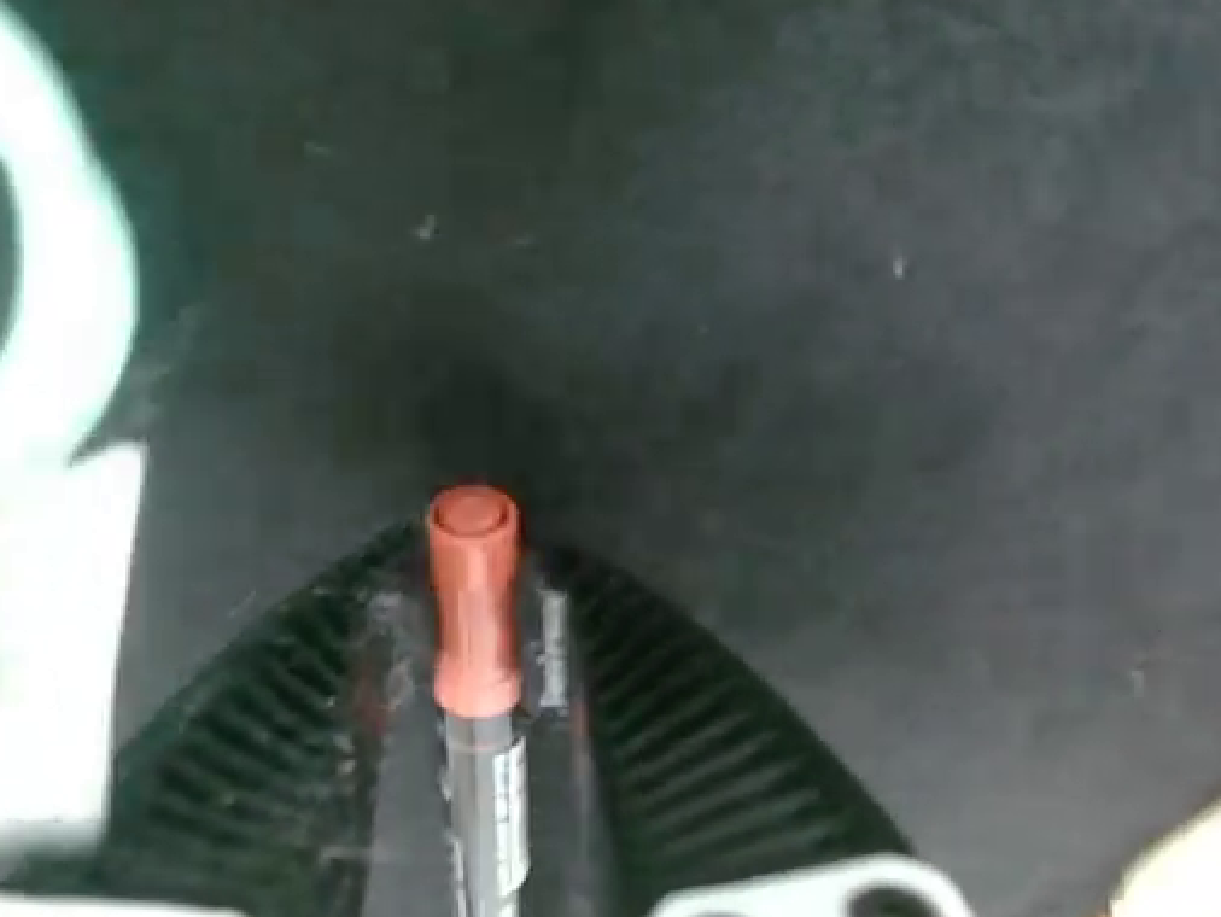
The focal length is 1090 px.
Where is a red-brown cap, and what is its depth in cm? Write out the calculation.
Pixel: (474, 582)
Endpoints: (475, 486), (475, 717)
Apparent size = 717 − 486 = 231 px
Real size ≈ 2.8 cm
Distance from the camera = focal length × real size / apparent size = 1090 × 2.8 / 231 = 13.2 cm
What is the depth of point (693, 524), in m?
0.127
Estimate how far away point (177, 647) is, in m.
0.144
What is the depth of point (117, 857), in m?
0.083
